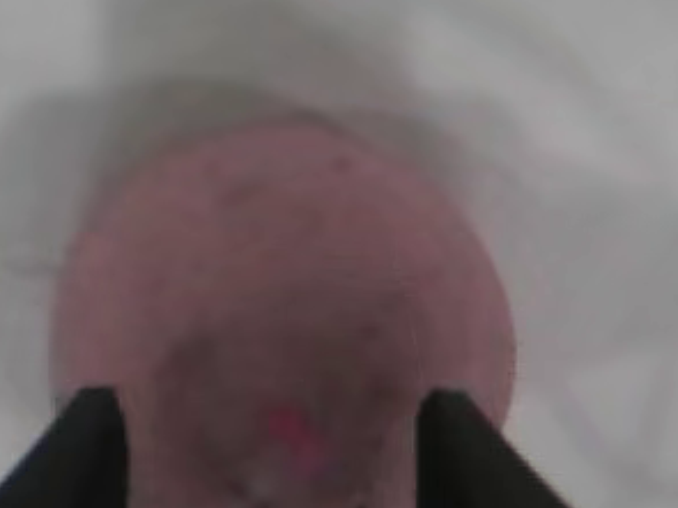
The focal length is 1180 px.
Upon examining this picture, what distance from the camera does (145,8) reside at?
153 millimetres

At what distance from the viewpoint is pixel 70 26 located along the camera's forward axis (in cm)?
15.4

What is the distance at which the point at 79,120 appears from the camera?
158 mm

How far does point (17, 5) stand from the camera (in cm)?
15.2

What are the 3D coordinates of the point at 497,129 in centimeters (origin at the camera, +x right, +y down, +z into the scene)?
(2.2, -1.7, 16.2)

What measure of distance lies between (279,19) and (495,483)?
0.248 feet

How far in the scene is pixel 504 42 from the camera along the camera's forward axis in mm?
157

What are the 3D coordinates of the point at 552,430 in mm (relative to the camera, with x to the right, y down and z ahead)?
(31, 26, 179)

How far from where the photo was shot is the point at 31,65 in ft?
0.510

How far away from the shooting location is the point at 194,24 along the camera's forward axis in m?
0.154

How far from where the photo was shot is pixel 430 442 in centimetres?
11.3

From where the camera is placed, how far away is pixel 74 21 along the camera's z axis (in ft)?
0.503

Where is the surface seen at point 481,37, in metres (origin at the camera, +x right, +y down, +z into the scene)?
(0.019, -0.029, 0.157)
